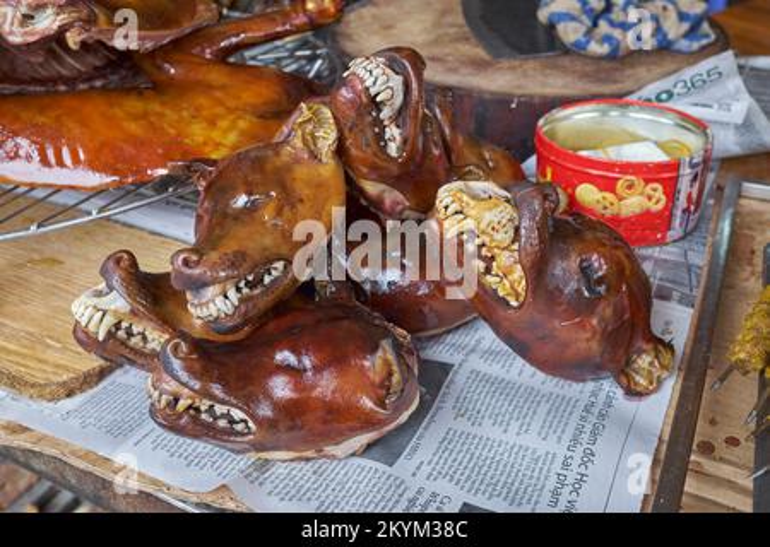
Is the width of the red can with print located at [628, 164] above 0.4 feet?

yes

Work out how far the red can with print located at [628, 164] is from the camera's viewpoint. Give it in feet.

Approximately 4.3 feet.

